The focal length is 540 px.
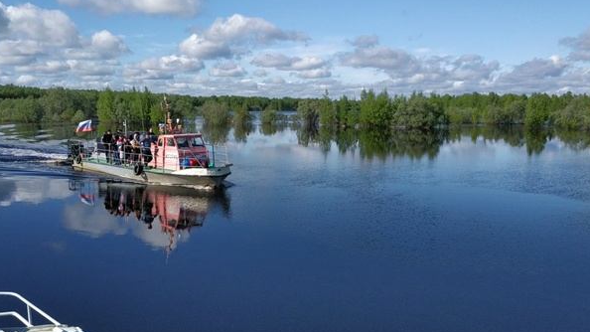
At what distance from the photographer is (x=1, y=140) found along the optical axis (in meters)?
54.4

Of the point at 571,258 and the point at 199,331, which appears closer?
the point at 199,331

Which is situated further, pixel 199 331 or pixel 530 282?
pixel 530 282

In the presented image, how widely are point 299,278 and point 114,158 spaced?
20.9 meters

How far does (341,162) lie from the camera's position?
143 feet

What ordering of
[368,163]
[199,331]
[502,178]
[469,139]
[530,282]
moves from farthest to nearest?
[469,139]
[368,163]
[502,178]
[530,282]
[199,331]

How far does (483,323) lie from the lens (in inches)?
480

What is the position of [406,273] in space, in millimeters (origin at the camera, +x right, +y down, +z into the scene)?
(3193, 3079, 15381)

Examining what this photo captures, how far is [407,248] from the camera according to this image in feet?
58.9

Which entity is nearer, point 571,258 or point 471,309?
point 471,309

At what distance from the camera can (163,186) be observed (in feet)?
96.4

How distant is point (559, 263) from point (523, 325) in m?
5.43

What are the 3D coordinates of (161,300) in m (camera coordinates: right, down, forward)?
(-3.26, 3.29, 13.18)

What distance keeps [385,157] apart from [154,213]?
28.6m

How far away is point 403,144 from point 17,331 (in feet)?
191

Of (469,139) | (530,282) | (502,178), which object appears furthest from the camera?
(469,139)

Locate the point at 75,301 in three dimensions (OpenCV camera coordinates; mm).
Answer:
(-5294, 3278, 13045)

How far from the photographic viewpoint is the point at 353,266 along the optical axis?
15.9 metres

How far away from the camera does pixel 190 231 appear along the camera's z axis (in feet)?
66.8

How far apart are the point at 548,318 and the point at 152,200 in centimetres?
1868

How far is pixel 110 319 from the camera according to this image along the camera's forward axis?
1206 centimetres

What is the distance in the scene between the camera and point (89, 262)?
633 inches

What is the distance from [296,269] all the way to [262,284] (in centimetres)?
153
